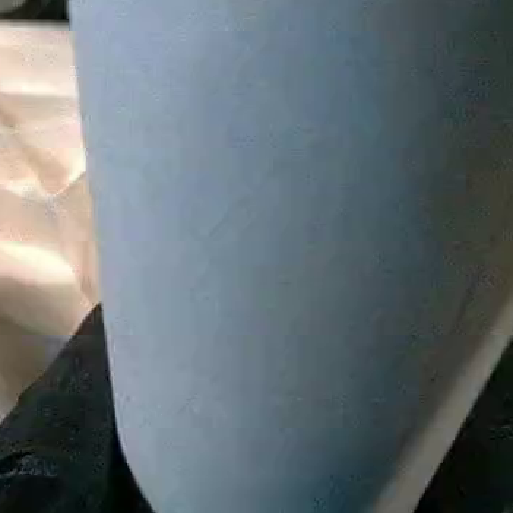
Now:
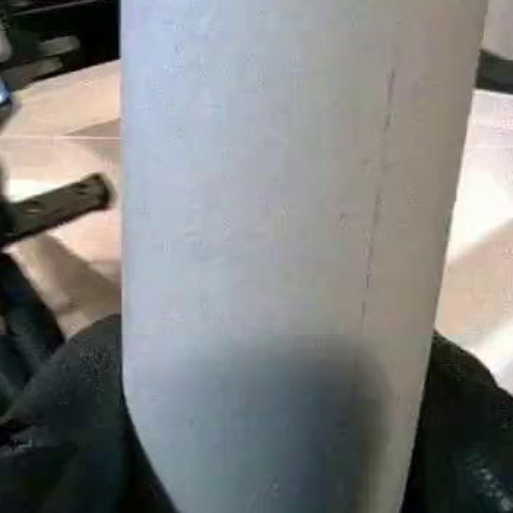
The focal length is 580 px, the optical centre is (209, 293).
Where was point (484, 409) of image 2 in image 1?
on the gripper
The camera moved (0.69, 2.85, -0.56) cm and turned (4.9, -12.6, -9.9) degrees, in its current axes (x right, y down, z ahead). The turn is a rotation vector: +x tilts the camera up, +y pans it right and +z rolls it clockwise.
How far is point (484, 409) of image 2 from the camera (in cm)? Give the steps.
Same point in image 1: it moves with the camera, so can't triangulate
Estimated depth ~ 7.3 cm
